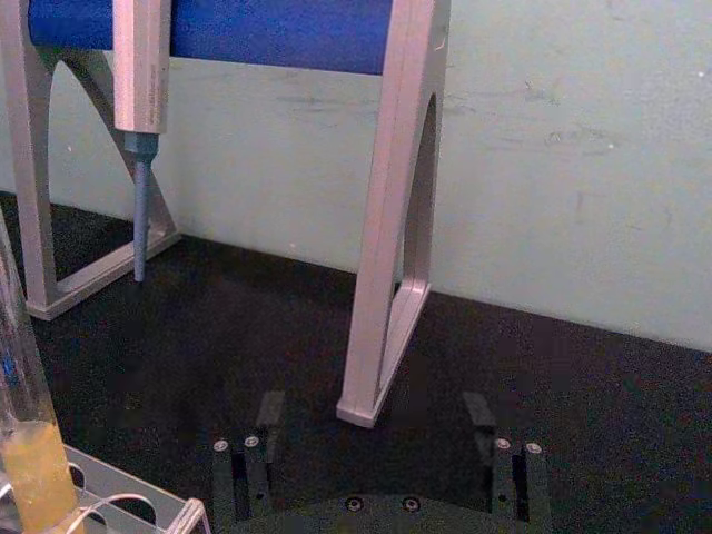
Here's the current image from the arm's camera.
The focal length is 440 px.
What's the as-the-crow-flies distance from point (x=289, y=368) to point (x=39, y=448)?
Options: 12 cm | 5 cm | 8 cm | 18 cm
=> 18 cm
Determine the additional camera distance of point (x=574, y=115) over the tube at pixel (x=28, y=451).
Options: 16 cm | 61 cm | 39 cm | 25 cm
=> 16 cm
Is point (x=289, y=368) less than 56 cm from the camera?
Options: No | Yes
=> Yes
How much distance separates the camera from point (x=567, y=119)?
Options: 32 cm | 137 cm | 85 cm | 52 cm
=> 32 cm
